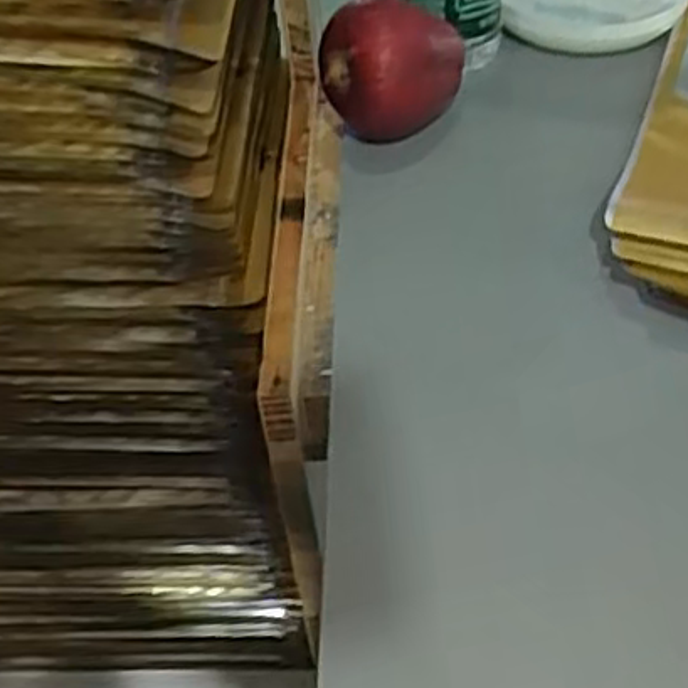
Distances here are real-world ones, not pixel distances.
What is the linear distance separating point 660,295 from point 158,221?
238mm

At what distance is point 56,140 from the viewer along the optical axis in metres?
0.460

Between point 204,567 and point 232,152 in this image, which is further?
point 204,567

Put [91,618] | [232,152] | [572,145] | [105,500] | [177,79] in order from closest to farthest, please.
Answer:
[177,79] → [232,152] → [572,145] → [105,500] → [91,618]

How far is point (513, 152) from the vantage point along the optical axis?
581mm

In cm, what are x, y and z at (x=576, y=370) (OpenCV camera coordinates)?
(11.2, 1.3, 49.6)

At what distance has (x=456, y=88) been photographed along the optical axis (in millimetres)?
616

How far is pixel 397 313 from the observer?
20.91 inches

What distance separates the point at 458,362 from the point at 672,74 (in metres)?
0.254

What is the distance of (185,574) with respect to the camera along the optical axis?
2.261ft

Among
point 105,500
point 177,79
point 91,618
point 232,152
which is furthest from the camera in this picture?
point 91,618

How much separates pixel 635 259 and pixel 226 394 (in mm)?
231

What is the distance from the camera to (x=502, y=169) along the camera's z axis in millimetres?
571

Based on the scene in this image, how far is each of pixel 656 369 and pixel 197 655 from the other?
0.444m

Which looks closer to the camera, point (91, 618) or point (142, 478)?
point (142, 478)

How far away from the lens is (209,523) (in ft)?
2.131

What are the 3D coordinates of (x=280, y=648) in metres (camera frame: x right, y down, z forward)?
(-0.045, 0.218, 0.763)

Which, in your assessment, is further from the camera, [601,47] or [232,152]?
[601,47]

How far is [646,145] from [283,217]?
20.7 cm

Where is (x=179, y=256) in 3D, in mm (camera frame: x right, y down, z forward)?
(-79, -42, 503)

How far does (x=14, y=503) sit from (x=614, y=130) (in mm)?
417

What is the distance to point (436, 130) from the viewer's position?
0.608 m

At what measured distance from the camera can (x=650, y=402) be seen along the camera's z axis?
19.29 inches
